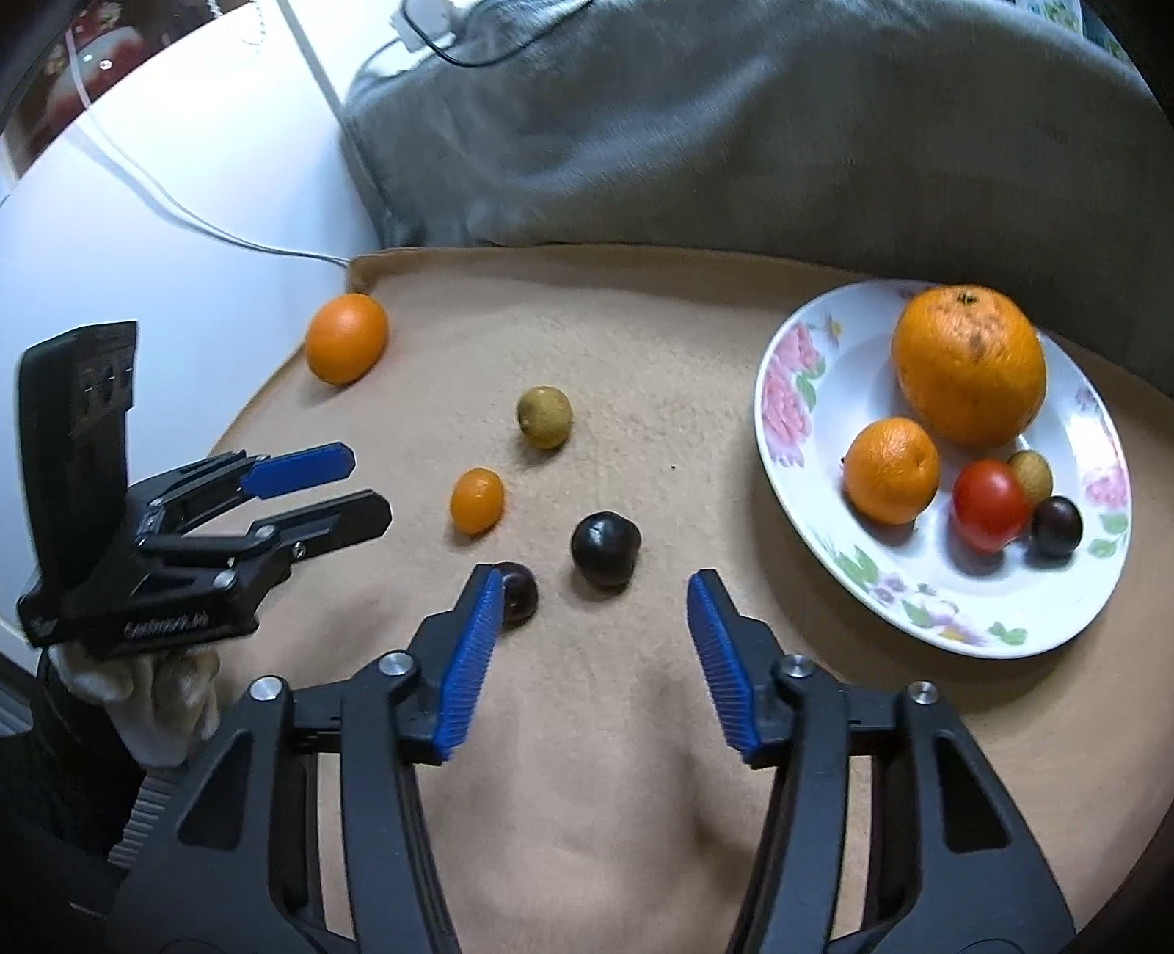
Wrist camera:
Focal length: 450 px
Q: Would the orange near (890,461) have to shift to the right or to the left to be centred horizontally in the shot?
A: Left
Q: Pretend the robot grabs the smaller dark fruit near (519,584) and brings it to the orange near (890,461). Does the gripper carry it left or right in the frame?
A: Right
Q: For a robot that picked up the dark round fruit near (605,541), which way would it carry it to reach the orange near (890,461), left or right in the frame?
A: Right
